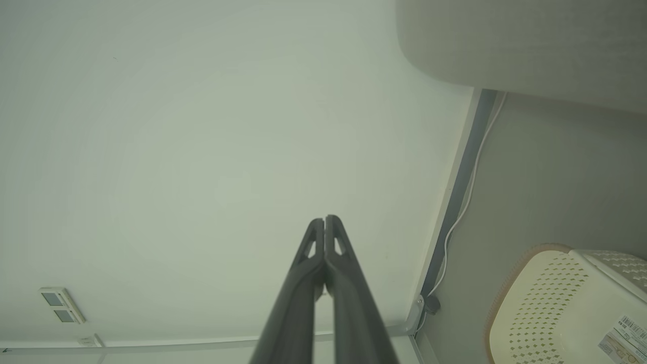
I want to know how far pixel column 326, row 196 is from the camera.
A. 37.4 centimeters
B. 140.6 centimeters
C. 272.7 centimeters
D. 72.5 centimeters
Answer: D.
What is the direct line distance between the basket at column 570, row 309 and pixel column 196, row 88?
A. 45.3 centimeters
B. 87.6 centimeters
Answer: B.
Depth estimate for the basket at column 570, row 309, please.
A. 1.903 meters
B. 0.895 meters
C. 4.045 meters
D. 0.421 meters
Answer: D.
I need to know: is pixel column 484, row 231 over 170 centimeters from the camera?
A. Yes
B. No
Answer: B.
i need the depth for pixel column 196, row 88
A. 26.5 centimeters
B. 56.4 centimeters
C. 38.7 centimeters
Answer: B.
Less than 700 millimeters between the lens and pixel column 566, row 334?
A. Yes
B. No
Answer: A.
